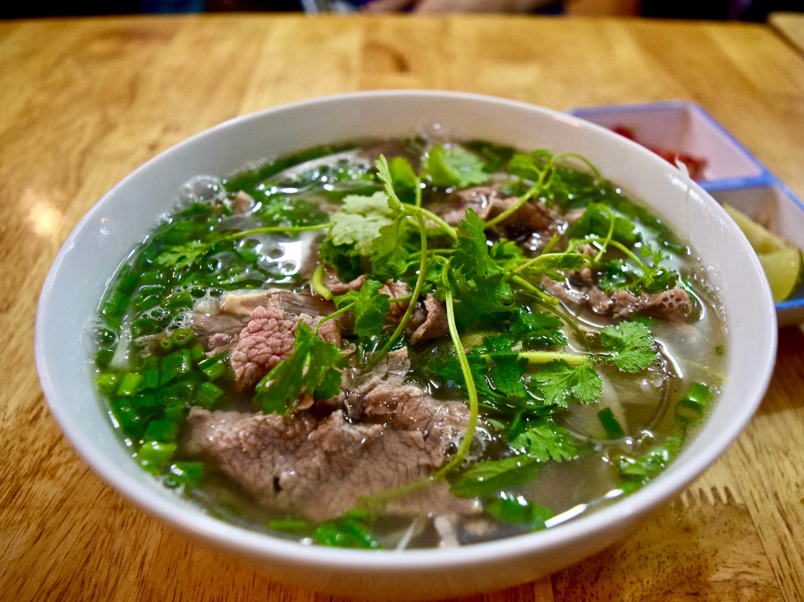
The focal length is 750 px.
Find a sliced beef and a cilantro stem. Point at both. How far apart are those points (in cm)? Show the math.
Sliced beef: pixel (341, 449), depth ≈ 22.8 cm
Cilantro stem: pixel (469, 391), depth ≈ 22.4 cm
Gap across the image ≈ 4.3 cm
Depth gap = 22.8 - 22.4 = 0.4 cm
Total distance = sqrt(gap across the image^2 + depth gap^2) = sqrt(4.3^2 + 0.4^2) = 4.3 cm
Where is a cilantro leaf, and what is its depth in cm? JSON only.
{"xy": [477, 274], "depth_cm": 24.9}
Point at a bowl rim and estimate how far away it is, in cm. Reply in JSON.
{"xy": [387, 557], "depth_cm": 17.3}
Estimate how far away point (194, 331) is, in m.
0.27
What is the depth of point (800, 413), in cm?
27.8
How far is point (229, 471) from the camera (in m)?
0.23
